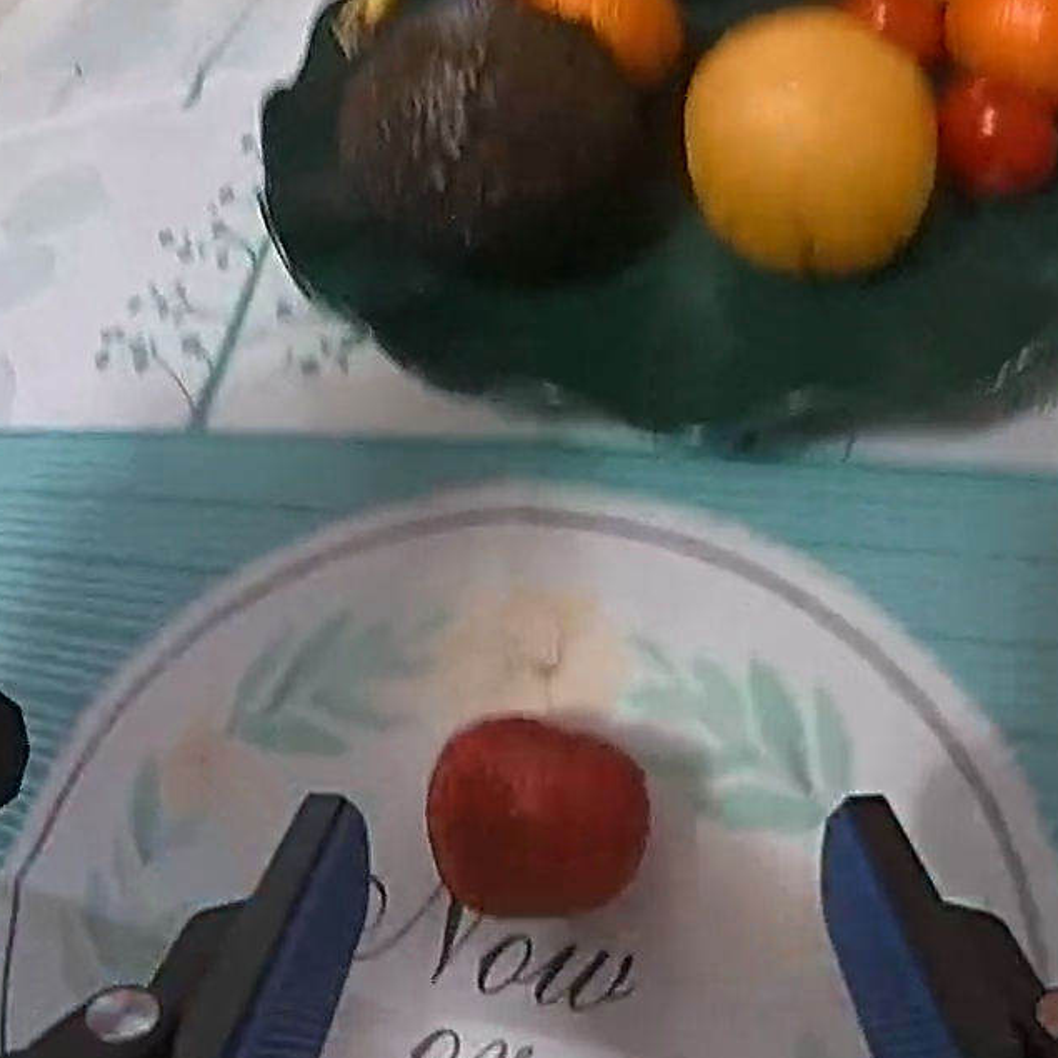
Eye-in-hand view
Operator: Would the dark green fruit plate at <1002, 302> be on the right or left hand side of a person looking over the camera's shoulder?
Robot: right
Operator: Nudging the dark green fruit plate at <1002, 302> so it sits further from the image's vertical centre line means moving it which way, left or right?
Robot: right
